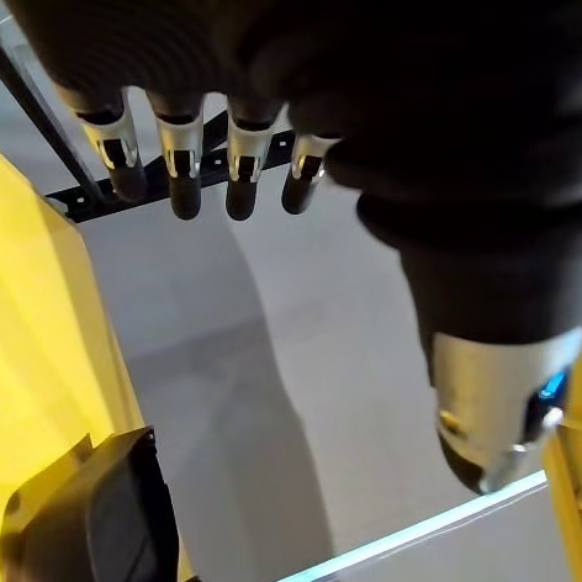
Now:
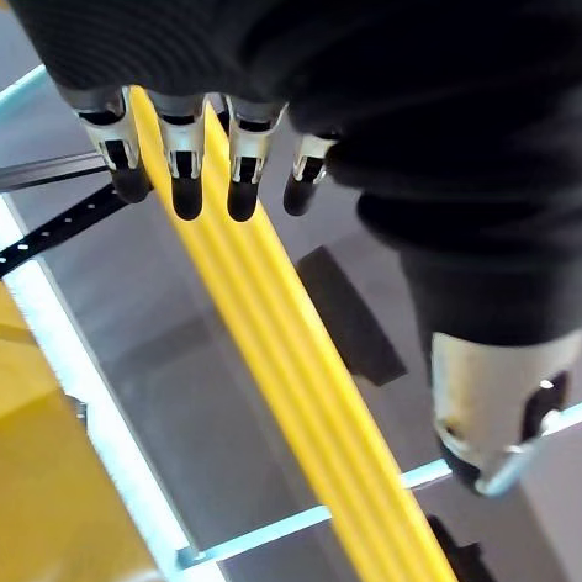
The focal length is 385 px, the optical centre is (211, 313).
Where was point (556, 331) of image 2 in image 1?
on the gripper
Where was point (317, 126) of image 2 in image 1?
on the gripper
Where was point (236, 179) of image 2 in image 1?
on the gripper
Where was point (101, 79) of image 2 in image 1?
on the gripper
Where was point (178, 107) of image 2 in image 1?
on the gripper
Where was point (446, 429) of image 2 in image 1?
on the gripper
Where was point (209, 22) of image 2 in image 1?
on the gripper
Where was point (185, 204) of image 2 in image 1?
on the gripper
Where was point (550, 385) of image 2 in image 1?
on the gripper
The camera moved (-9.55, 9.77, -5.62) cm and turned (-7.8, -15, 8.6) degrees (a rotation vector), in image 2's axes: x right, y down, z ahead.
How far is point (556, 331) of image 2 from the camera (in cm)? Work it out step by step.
In image 1: it moves with the camera, so can't triangulate
Depth: about 6.6 cm
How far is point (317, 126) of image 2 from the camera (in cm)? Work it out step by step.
In image 1: it moves with the camera, so can't triangulate
Depth: about 6.2 cm
